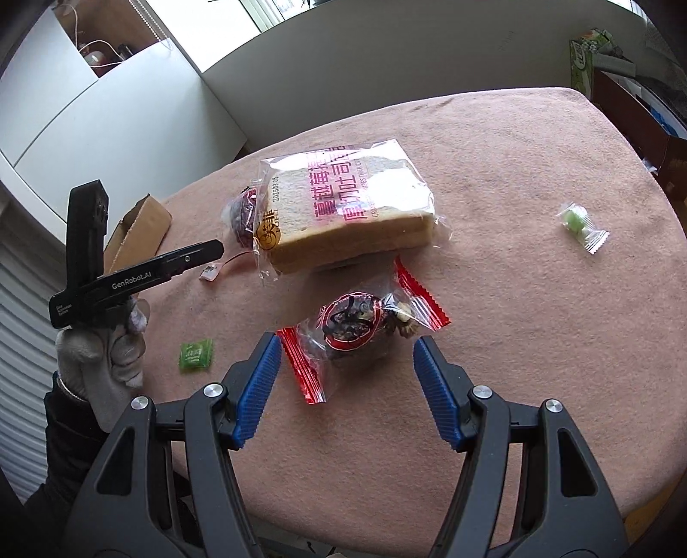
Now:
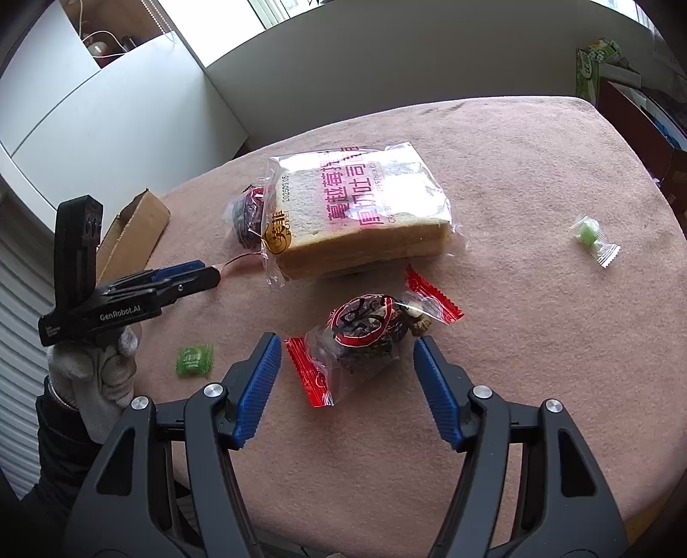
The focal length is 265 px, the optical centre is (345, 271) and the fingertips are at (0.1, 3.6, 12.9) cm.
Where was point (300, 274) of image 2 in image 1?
[292, 269]
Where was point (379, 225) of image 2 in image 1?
[363, 220]
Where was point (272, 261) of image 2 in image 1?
[264, 257]
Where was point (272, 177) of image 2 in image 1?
[264, 178]
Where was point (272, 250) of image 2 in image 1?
[263, 246]
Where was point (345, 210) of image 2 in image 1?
[331, 207]
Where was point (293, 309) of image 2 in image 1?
[286, 302]
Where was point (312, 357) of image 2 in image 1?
[304, 349]
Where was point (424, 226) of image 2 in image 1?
[406, 219]
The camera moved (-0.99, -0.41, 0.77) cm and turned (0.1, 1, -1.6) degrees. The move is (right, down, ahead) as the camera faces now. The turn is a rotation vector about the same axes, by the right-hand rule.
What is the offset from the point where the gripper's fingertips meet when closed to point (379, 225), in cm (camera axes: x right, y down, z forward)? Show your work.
Match in image 1: (363, 220)
Lens distortion: small
Without the rotation = (363, 220) rotated by (-0.1, -1, 1.6) degrees = (360, 221)
Disparity in x = 360 − 379 = -19 px
Pixels from centre = 360 − 345 = 15 px
Depth = (focal length × move right − pixels from centre × move ahead) ÷ disparity = (265 × (-0.99) − 15 × 0.77) ÷ (-19) = (-262.35 − 11.55) ÷ (-19) = -273.9 ÷ (-19) = 14.4 cm
Right of the camera = (x − centre x) × depth ÷ focal length = (379 − 345) × 14.4 ÷ 265 = 1.8 cm
Down from the camera = (y − centre y) × depth ÷ focal length = (225 − 271) × 14.4 ÷ 265 = -2.5 cm
From the fingertips = (right, down, depth) − fingertips = (1.8, -2.5, 14.4) − (0.1, 3.6, 12.9) = (1.7, -6.1, 1.5) cm
Between the fingers? no
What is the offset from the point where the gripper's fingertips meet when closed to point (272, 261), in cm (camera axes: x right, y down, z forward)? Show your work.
Match in image 1: (264, 257)
Lens distortion: small
Without the rotation = (264, 257) rotated by (-0.1, -1, 1.6) degrees = (259, 255)
Disparity in x = 259 − 272 = -13 px
Pixels from centre = 259 − 345 = -86 px
Depth = (focal length × move right − pixels from centre × move ahead) ÷ disparity = (265 × (-0.99) − (-86) × 0.77) ÷ (-13) = (-262.35 − (-66.22)) ÷ (-13) = -196.13 ÷ (-13) = 15.1 cm
Right of the camera = (x − centre x) × depth ÷ focal length = (272 − 345) × 15.1 ÷ 265 = -4.2 cm
Down from the camera = (y − centre y) × depth ÷ focal length = (261 − 271) × 15.1 ÷ 265 = -0.6 cm
From the fingertips = (right, down, depth) − fingertips = (-4.2, -0.6, 15.1) − (0.1, 3.6, 12.9) = (-4.3, -4.2, 2.2) cm
Between the fingers? no
